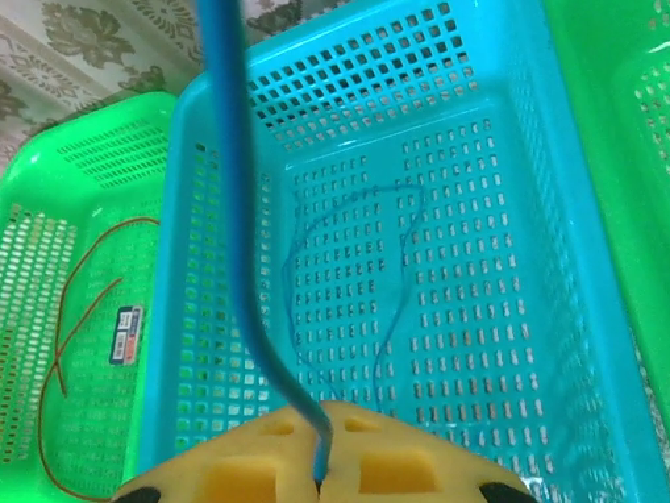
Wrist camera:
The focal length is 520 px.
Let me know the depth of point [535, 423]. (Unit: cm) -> It's about 30.6 cm away.
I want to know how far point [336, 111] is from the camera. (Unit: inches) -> About 15.7 in.
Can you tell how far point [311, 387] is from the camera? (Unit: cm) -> Somewhere near 37.9 cm.
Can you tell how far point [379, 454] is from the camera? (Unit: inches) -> 2.9 in from the camera.
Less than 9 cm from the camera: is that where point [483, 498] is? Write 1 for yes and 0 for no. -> 1
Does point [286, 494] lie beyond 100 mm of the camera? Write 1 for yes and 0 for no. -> 0
